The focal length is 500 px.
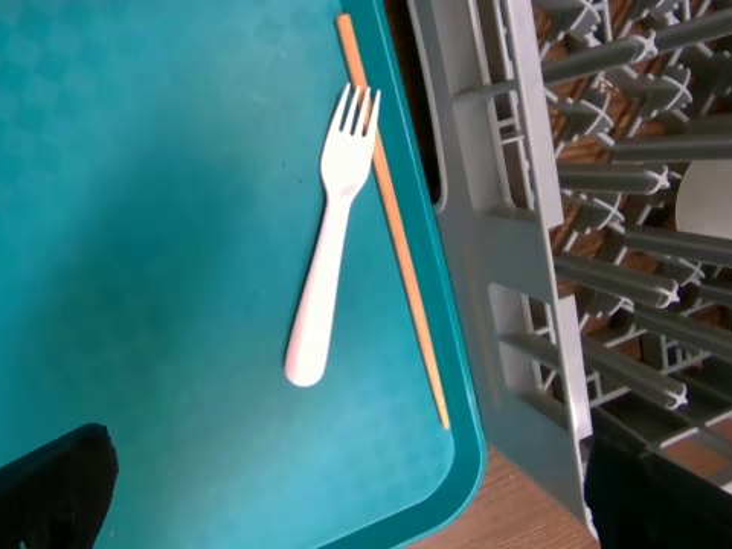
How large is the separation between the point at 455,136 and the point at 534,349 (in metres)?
0.102

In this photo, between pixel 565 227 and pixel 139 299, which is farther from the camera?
pixel 565 227

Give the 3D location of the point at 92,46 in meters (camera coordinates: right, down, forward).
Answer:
(-0.124, -0.103, 0.219)

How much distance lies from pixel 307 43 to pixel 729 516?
0.242 metres

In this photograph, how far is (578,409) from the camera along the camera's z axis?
0.209 meters

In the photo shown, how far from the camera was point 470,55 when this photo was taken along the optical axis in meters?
0.203

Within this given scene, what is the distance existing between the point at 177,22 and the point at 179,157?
0.062m

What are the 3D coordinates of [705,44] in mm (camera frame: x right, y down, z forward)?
(198, -134, 292)

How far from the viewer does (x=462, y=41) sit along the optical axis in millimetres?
204

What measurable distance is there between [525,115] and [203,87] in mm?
150

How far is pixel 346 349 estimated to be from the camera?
0.283 meters

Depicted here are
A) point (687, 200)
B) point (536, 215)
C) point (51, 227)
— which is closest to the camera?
point (536, 215)

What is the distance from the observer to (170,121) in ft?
0.767

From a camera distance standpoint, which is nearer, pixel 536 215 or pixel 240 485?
pixel 536 215

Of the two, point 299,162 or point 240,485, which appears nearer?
point 299,162

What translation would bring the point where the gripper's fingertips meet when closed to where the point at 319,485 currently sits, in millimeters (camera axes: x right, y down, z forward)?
(-25, 93, 202)

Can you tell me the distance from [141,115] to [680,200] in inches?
11.33

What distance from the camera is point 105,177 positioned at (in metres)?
0.232

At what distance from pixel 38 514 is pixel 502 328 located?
208 mm

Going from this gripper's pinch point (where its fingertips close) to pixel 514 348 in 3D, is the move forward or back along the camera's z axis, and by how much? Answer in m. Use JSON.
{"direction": "forward", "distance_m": 0.149}

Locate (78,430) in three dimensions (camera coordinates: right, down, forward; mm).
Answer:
(-51, 28, 86)

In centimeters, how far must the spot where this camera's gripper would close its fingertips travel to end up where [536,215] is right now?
12.7

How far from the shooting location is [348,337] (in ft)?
0.922

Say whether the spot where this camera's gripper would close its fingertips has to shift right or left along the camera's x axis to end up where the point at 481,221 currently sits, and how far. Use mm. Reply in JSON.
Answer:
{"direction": "right", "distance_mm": 56}

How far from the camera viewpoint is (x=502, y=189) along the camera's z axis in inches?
8.64

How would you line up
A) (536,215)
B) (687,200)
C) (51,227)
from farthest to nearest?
(687,200), (51,227), (536,215)

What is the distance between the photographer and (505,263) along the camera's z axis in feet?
0.723
